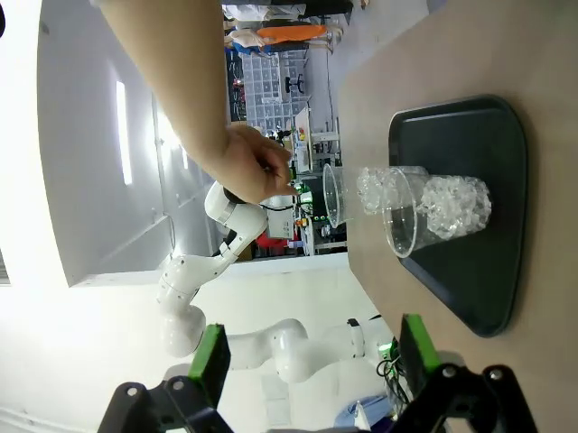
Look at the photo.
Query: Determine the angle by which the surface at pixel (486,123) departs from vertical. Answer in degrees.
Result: 89
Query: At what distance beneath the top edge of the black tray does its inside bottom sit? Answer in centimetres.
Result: 1.5
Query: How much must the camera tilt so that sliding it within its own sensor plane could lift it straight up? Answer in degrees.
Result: 4
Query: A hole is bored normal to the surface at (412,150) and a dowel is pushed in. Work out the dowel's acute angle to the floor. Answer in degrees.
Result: 90
